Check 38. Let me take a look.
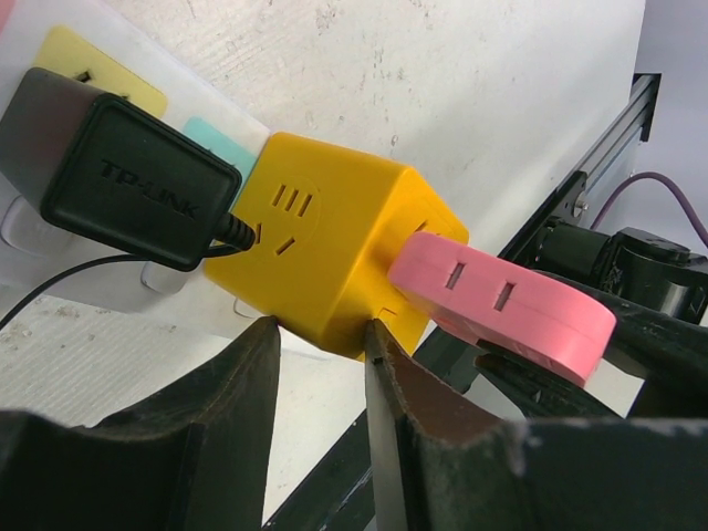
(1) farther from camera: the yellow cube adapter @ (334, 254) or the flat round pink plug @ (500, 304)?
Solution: The yellow cube adapter.
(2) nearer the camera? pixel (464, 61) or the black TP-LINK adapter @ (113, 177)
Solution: The black TP-LINK adapter @ (113, 177).
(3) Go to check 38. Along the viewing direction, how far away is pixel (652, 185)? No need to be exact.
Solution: Around 689 millimetres.
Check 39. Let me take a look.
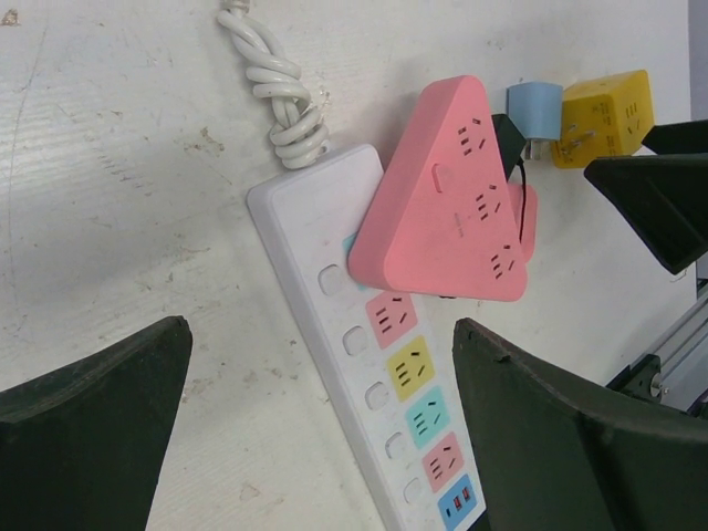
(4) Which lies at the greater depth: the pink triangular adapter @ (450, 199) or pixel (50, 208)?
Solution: The pink triangular adapter @ (450, 199).
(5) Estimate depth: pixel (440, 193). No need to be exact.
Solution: Around 269 millimetres.
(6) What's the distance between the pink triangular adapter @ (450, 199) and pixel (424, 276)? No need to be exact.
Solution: Around 47 millimetres.
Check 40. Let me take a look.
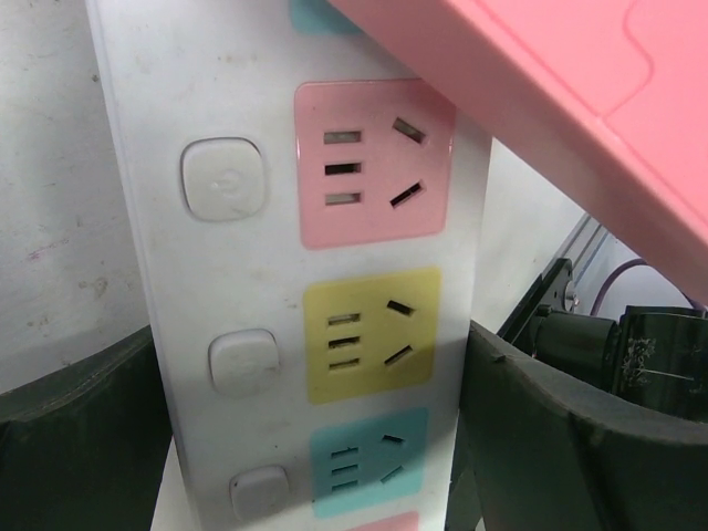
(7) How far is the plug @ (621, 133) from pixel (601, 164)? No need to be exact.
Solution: Around 7 millimetres.
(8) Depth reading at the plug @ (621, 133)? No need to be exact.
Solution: Around 63 millimetres.
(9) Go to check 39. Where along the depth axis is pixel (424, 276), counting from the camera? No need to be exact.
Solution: Around 268 millimetres.
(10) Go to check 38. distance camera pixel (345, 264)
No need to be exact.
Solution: Around 135 millimetres.
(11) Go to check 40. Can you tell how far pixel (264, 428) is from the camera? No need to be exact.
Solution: Around 108 millimetres.
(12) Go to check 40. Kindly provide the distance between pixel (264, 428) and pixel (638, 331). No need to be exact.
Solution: Around 319 millimetres.
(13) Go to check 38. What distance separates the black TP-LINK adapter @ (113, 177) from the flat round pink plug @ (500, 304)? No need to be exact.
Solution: Around 87 millimetres.
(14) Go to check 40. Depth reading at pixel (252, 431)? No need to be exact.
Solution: Around 108 millimetres.
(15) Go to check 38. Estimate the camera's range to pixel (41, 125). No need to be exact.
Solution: Around 98 millimetres.
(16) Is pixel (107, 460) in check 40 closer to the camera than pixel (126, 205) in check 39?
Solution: Yes.
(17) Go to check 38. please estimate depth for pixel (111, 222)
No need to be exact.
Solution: Around 93 millimetres.
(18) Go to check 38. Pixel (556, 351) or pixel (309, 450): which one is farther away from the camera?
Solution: Pixel (309, 450).
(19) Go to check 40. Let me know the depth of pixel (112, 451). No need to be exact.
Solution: Around 96 millimetres.
